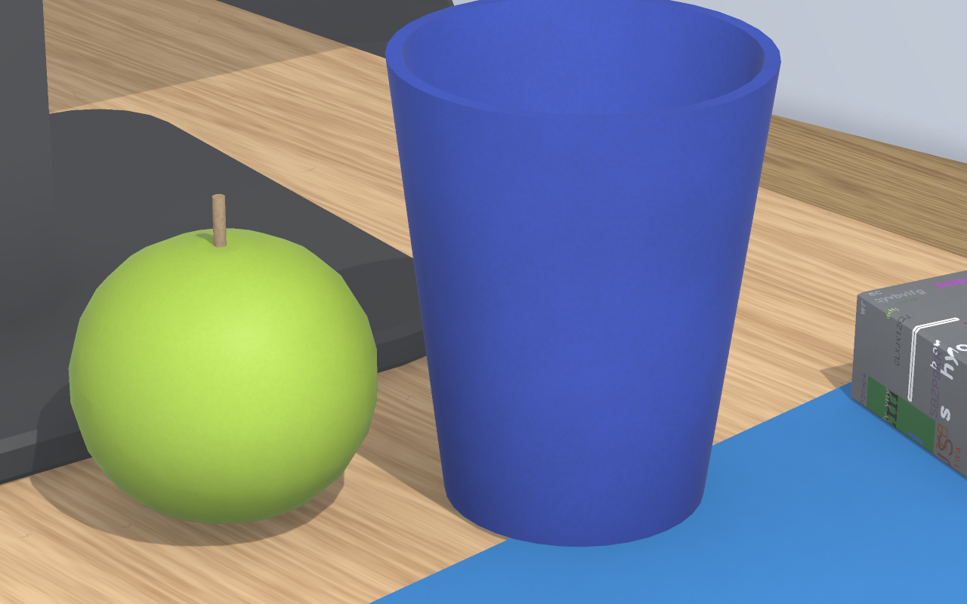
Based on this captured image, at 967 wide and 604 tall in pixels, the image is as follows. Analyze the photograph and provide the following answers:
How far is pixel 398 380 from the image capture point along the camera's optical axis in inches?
25.38

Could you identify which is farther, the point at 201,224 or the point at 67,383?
the point at 201,224

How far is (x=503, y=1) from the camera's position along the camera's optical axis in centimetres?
58.8

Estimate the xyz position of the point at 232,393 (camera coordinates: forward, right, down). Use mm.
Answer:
(550, -47, 17)

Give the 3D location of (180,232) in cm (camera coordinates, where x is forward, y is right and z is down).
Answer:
(69.6, -7.2, -1.6)

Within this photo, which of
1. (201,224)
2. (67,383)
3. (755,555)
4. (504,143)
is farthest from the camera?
(201,224)

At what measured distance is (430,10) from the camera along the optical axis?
239.7 cm

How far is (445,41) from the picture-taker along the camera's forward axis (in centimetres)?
58.1

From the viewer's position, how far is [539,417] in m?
0.56

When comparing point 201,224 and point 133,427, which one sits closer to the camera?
point 133,427

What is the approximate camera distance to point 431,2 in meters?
2.42

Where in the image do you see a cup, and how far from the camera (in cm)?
(579,250), 53.9 cm

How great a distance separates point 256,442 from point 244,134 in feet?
0.80

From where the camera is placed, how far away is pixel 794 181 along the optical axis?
331.3 centimetres

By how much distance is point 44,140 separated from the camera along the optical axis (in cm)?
63.9

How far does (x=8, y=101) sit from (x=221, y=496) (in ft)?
0.39

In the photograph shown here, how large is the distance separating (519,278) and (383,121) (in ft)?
0.85

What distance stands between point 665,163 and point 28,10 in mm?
165
